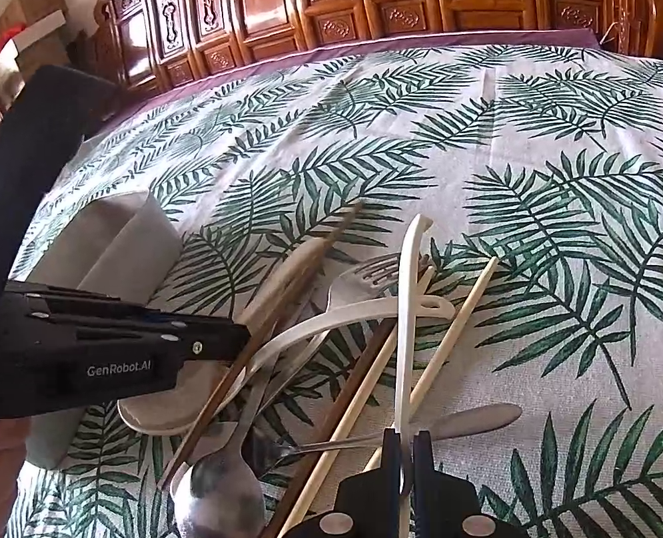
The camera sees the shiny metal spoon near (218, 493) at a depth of 14.5 cm.
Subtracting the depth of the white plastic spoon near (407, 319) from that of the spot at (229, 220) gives 15.9 cm.
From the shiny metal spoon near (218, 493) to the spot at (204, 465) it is 1.4 cm.
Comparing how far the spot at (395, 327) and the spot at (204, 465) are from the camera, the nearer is the spot at (204, 465).
